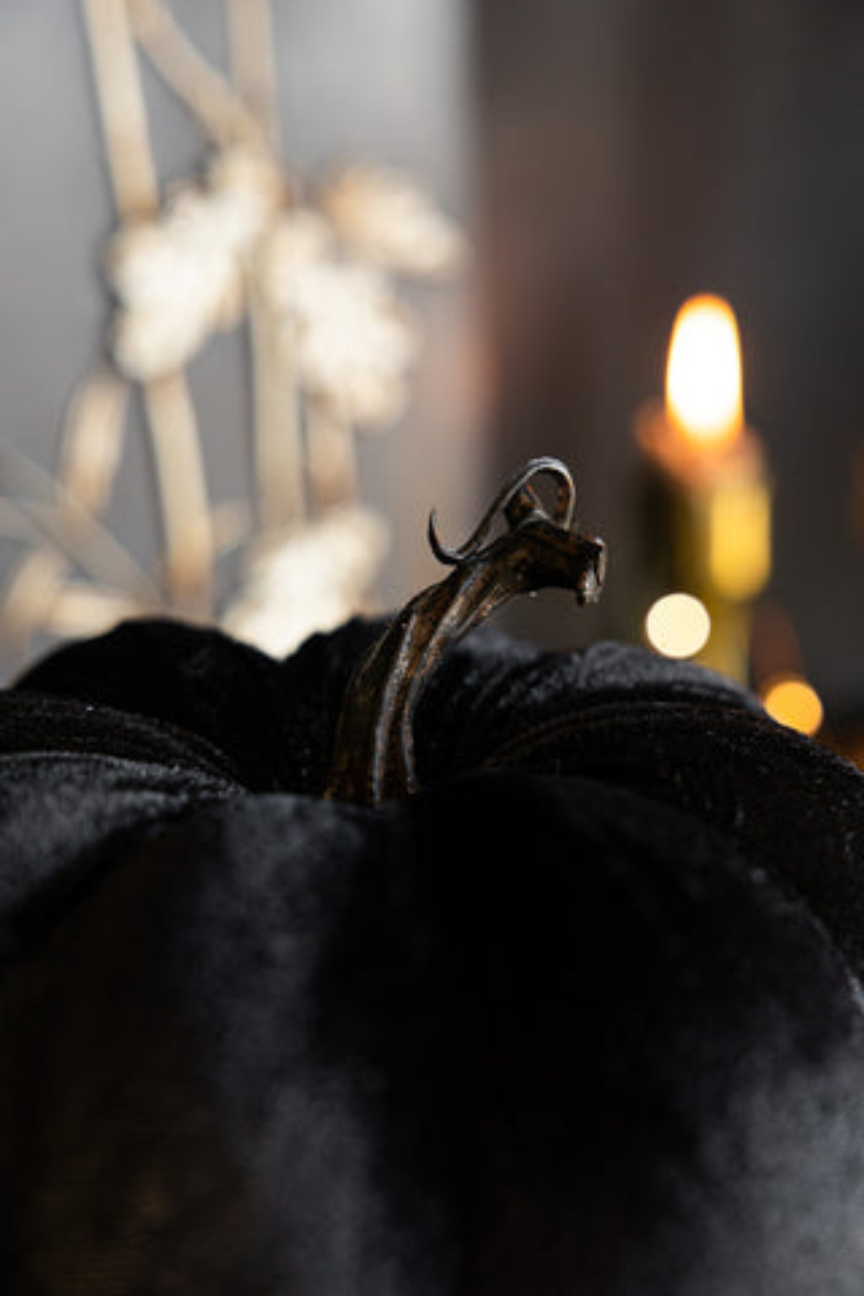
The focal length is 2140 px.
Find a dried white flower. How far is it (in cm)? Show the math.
Position in the image: (190, 265)
Edge pixels: (122, 371), (257, 155)
Size in the image = √((257 - 122)² + (371 - 155)²) = 255 px
True size ≈ 6.6 cm
Distance = focal length × true size / size in the image = 2140 × 6.6 / 255 = 55.4 cm
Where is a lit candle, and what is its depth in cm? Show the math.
Position in the image: (703, 498)
Edge pixels: (700, 298), (706, 662)
Size in the image = √((706 - 700)² + (662 - 298)²) = 364 px
True size ≈ 8.9 cm
Distance = focal length × true size / size in the image = 2140 × 8.9 / 364 = 52.3 cm
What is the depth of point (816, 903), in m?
0.287
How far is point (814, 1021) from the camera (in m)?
0.276
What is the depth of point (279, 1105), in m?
0.270
